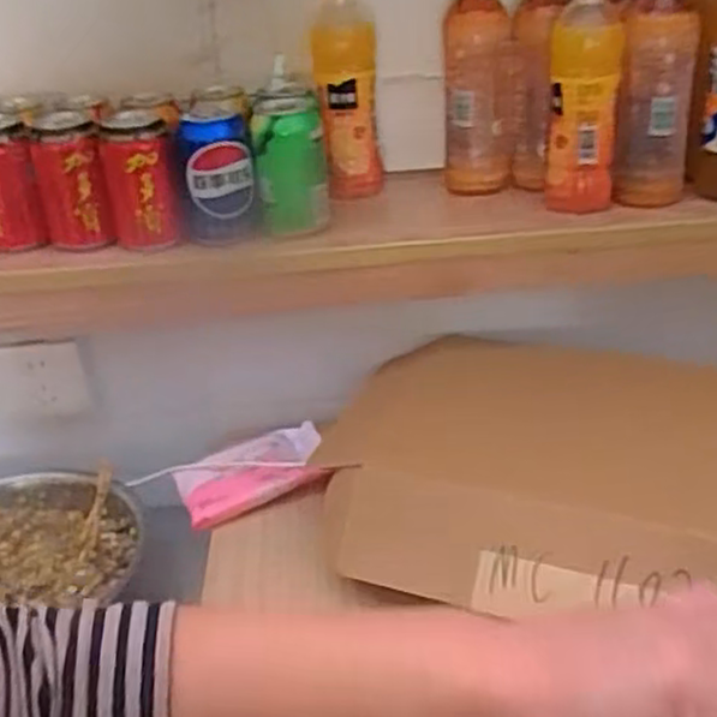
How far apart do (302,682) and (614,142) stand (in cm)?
61.5

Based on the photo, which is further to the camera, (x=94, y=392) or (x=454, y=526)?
(x=94, y=392)

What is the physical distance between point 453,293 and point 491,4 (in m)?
0.270

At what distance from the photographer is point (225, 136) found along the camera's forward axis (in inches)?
29.50

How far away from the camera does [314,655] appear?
0.362 metres

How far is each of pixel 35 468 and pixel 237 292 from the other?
329mm

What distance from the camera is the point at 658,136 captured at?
79.7 centimetres

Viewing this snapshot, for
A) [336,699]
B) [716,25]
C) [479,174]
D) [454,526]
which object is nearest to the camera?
[336,699]

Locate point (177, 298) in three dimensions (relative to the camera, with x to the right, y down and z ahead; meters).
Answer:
(-0.163, -0.054, 0.796)

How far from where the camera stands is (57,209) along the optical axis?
78.1 cm

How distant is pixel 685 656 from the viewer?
329mm

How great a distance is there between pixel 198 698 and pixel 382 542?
1.010 ft

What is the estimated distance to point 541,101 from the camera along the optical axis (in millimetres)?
838

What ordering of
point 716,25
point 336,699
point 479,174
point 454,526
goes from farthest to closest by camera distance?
point 479,174, point 716,25, point 454,526, point 336,699

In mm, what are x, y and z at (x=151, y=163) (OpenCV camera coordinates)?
(-176, -166, 751)

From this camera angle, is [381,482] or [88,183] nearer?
[381,482]

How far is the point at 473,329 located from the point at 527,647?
560 millimetres

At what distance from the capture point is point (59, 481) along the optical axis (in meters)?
0.902

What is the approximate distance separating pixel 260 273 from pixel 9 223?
0.235m

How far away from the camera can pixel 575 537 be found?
624 mm

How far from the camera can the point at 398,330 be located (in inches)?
33.83

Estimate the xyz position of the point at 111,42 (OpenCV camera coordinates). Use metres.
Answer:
(-0.260, -0.332, 0.925)
